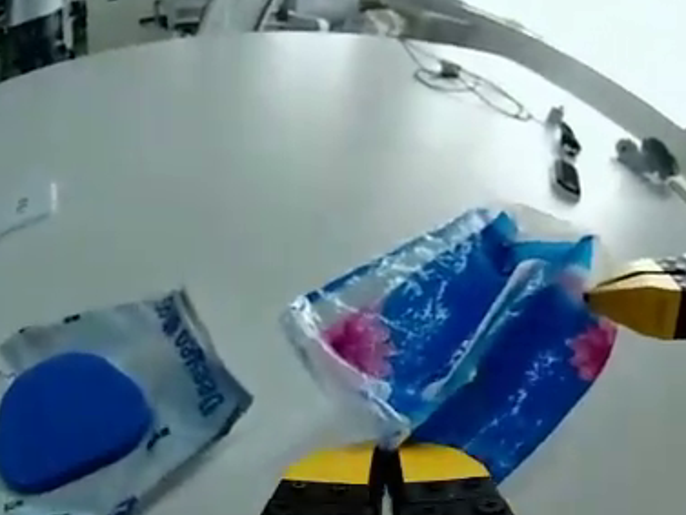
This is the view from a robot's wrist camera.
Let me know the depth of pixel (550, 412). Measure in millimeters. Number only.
143
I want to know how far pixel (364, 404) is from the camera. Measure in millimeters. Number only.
117
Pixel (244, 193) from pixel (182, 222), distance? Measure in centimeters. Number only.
6.8
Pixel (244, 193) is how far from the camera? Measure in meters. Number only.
0.349
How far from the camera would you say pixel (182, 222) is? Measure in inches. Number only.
12.0
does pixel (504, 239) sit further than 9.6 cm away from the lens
Yes
